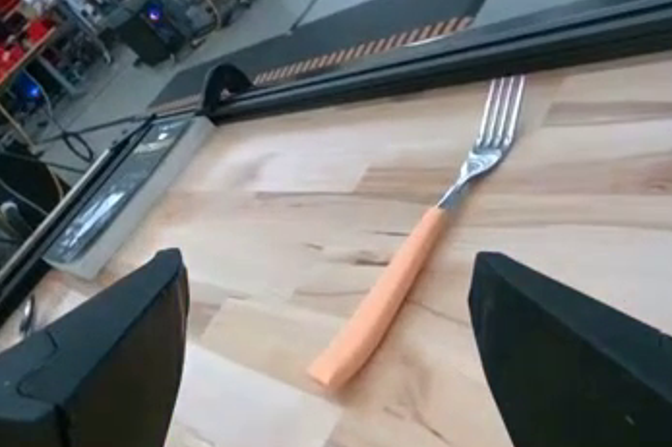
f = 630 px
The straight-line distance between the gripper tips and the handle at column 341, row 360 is twenty centimetres.
